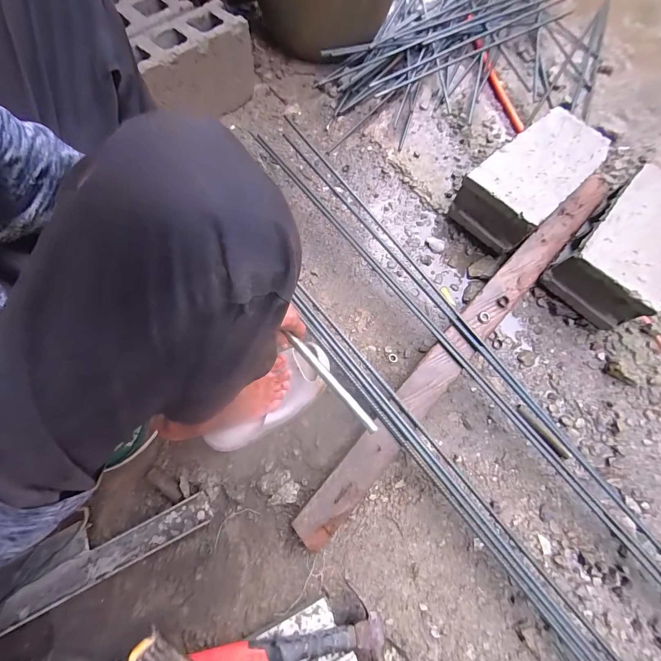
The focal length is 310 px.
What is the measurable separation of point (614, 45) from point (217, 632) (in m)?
1.896

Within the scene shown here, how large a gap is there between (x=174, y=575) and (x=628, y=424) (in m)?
0.956

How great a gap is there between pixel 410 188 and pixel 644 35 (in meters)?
1.081

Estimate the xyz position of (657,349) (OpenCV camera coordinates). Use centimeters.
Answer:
(74.0, 4.4, 70.3)

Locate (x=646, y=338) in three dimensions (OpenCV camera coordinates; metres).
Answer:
(0.726, 0.017, 0.714)

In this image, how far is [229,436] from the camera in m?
0.588

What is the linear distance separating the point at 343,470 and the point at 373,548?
0.167 meters

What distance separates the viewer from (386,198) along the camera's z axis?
0.861 m

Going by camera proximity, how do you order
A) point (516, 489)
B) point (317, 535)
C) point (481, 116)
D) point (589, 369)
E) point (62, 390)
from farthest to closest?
point (481, 116)
point (589, 369)
point (516, 489)
point (317, 535)
point (62, 390)

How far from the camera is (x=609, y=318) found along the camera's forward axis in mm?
681

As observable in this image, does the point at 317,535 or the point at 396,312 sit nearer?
the point at 317,535

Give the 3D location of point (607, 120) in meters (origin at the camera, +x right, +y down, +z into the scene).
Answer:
(0.845, -0.640, 0.948)

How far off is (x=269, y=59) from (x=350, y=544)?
52.17 inches

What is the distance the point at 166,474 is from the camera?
0.600m

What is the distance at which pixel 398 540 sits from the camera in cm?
59.6

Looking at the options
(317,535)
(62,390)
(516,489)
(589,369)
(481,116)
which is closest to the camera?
(62,390)

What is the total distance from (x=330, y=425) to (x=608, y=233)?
0.706 meters

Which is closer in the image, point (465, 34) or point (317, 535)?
point (317, 535)

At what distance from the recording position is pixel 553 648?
549 mm

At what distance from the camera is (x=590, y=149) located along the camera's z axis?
2.404ft

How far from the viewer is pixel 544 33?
3.302ft

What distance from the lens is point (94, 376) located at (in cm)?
18.7

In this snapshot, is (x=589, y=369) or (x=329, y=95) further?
(x=329, y=95)
